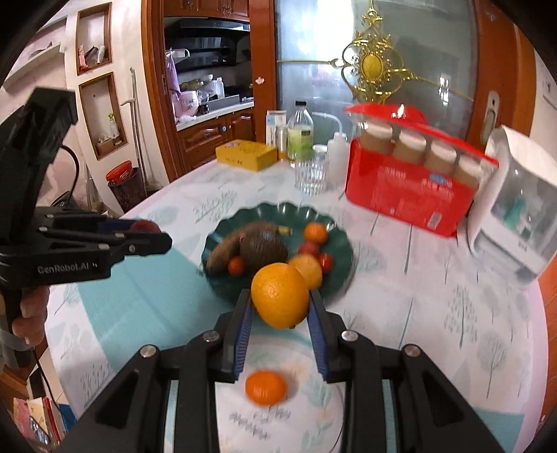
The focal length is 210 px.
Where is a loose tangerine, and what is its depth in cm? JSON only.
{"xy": [266, 387], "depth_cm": 18.3}
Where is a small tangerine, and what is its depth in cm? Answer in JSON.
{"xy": [315, 232], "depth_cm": 34.9}
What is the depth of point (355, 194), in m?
0.446
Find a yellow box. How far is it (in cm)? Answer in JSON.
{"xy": [245, 154], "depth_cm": 57.7}
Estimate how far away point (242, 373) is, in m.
0.223
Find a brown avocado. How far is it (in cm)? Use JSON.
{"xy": [264, 248], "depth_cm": 29.4}
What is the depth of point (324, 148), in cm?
55.6
